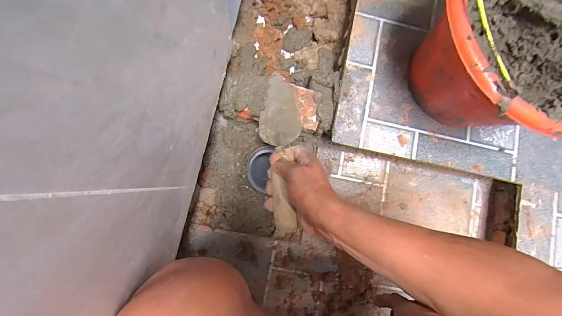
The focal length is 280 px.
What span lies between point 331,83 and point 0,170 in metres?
0.497

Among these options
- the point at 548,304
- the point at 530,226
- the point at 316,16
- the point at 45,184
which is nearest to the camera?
the point at 45,184

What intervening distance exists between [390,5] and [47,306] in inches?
25.48

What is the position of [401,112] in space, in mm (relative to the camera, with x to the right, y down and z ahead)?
(225, -84, 520)

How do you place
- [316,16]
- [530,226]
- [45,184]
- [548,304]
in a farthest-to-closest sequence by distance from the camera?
[316,16], [530,226], [548,304], [45,184]

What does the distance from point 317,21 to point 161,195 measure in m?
0.538

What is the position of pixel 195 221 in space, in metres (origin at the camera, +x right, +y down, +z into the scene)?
(-0.166, 0.123, 0.542)

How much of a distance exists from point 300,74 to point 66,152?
1.693ft

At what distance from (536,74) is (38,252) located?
63.9 cm

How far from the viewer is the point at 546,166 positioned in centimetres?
52.6

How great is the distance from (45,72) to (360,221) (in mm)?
305

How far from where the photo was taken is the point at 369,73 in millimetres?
523

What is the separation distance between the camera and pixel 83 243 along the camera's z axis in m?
0.161

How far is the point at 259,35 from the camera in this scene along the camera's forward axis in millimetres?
604

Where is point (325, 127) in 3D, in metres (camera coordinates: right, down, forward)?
(0.085, -0.058, 0.531)

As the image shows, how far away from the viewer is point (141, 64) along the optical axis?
0.595 ft

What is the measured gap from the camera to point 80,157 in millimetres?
140

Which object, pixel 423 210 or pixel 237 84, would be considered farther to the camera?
pixel 423 210

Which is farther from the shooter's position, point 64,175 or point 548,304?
point 548,304

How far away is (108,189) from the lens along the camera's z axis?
17.5cm

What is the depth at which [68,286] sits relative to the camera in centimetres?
15.4

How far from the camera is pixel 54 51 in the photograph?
10.8 cm

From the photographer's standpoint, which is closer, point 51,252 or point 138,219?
point 51,252
